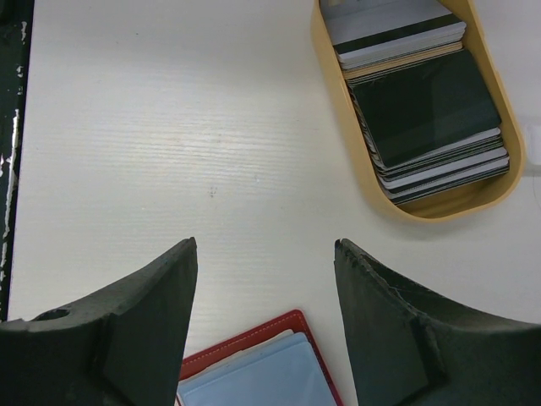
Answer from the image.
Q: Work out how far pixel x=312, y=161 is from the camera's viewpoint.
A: Approx. 27.2 centimetres
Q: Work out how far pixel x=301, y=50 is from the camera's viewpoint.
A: Approx. 28.0 centimetres
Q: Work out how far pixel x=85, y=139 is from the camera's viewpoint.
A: Approx. 27.0 centimetres
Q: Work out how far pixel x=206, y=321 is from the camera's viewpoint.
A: Approx. 25.9 centimetres
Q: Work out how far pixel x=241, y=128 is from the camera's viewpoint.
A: Approx. 27.3 centimetres
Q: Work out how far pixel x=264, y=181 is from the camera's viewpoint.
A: Approx. 27.0 centimetres
